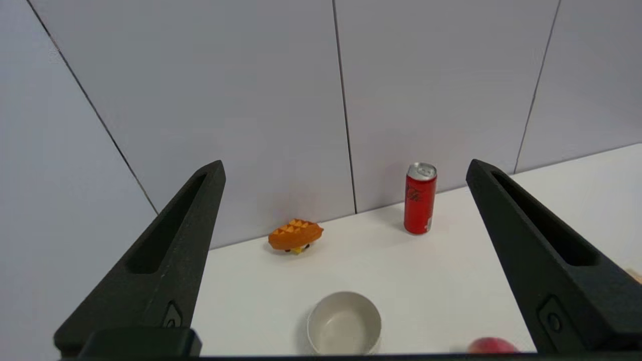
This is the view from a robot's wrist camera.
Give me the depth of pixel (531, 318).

8.4 cm

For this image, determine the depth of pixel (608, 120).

75.1 cm

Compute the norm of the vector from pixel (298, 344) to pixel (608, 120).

84.9 cm

